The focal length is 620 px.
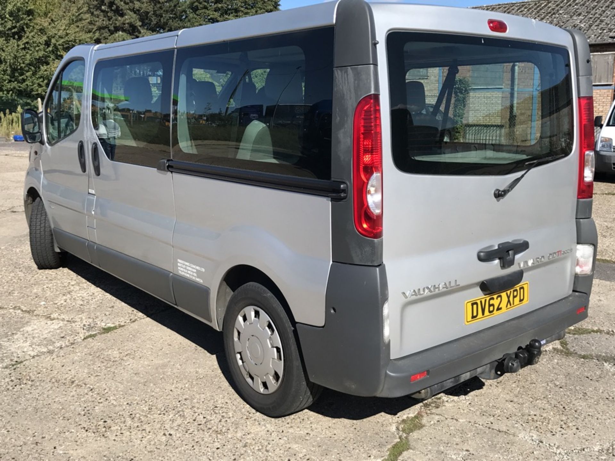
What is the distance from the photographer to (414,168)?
9.27 ft

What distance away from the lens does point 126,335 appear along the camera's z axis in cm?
474

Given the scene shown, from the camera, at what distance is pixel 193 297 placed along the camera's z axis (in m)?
3.87

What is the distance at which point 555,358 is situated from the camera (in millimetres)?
4234

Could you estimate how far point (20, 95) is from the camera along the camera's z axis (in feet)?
110

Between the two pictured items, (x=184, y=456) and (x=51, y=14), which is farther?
(x=51, y=14)

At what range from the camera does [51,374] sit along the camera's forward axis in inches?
161

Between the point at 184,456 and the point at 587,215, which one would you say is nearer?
the point at 184,456

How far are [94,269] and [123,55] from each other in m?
2.77

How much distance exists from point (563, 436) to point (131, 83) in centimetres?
354

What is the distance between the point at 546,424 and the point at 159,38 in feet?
10.9

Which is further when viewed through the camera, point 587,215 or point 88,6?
point 88,6

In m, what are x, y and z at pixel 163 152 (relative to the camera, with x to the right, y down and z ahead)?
(-0.94, -0.51, 4.05)

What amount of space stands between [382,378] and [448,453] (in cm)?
66

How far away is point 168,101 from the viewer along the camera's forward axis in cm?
397

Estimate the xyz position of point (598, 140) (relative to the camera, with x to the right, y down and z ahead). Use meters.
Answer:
(5.94, -1.85, 12.67)

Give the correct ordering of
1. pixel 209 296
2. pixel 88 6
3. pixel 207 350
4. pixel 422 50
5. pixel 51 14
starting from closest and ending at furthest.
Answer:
pixel 422 50, pixel 209 296, pixel 207 350, pixel 51 14, pixel 88 6

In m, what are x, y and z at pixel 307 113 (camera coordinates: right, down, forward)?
(0.00, -0.56, 2.97)

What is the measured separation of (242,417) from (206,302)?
72cm

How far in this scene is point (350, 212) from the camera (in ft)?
8.99

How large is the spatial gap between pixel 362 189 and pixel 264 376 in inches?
50.8

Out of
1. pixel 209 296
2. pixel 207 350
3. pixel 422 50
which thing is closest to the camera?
pixel 422 50

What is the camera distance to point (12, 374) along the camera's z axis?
409 centimetres
